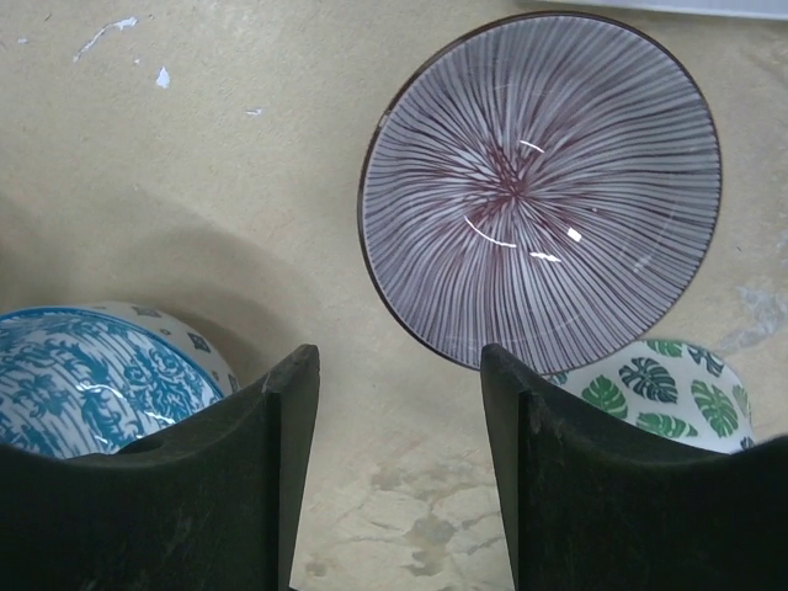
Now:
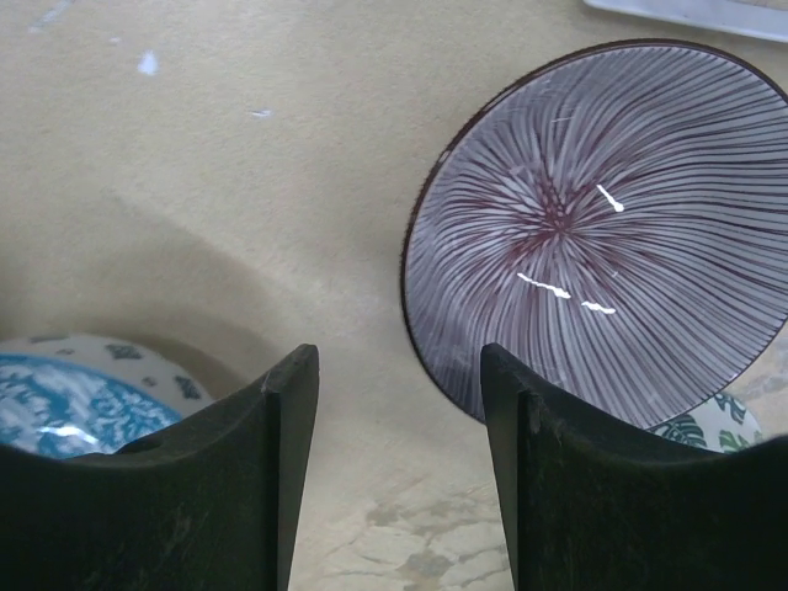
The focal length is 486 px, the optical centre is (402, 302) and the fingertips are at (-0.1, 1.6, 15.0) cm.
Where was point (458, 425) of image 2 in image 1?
[449, 387]
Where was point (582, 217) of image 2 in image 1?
[534, 181]
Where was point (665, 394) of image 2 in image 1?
[611, 328]
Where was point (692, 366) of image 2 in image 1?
[635, 302]
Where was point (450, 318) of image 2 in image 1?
[422, 274]
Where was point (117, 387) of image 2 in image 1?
[146, 355]
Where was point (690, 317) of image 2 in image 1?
[633, 261]
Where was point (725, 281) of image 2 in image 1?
[660, 225]
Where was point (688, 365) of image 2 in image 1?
[632, 302]
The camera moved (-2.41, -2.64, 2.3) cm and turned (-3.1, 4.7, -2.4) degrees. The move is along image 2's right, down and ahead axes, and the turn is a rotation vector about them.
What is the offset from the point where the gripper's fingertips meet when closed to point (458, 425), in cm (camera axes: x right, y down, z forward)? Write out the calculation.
Same point in image 1: (449, 387)
Lens distortion: small
With the camera's turn undone = (449, 387) rotated by (3.1, -4.7, 2.4) degrees = (406, 361)
Disparity in y = 361 - 425 = -64 px
Pixels from centre = 361 - 302 = 59 px
Depth = (focal length * move down - pixels from centre * move ahead) / disparity = (486 * (-2.64) - 59 * 2.3) / (-64) = (-1283.04 - 135.7) / (-64) = -1418.74 / (-64) = 22.2 cm
Right of the camera = (x - centre x) * depth / focal length = (458 - 402) * 22.2 / 486 = 2.6 cm
Down from the camera = (y - centre y) * depth / focal length = (425 - 302) * 22.2 / 486 = 5.6 cm
From the fingertips = (right, down, depth) - fingertips = (2.6, 5.6, 22.2) - (-0.1, 1.6, 15.0) = (2.7, 4.0, 7.2) cm
If I closed now, would that point be between the fingertips? no
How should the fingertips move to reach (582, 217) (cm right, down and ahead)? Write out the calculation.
Same point in image 1: (534, 181)
Lens distortion: small
With the camera's turn undone = (534, 181) rotated by (3.1, -4.7, 2.4) degrees = (499, 160)
Disparity in x = 499 - 582 = -83 px
Pixels from centre = 499 - 402 = 97 px
Depth = (focal length * move right - pixels from centre * move ahead) / disparity = (486 * (-2.41) - 97 * 2.3) / (-83) = (-1171.26 - 223.1) / (-83) = -1394.36 / (-83) = 16.8 cm
Right of the camera = (x - centre x) * depth / focal length = (582 - 402) * 16.8 / 486 = 6.2 cm
Down from the camera = (y - centre y) * depth / focal length = (217 - 302) * 16.8 / 486 = -2.9 cm
From the fingertips = (right, down, depth) - fingertips = (6.2, -2.9, 16.8) - (-0.1, 1.6, 15.0) = (6.3, -4.5, 1.8) cm
If I closed now, would that point be between the fingertips? no
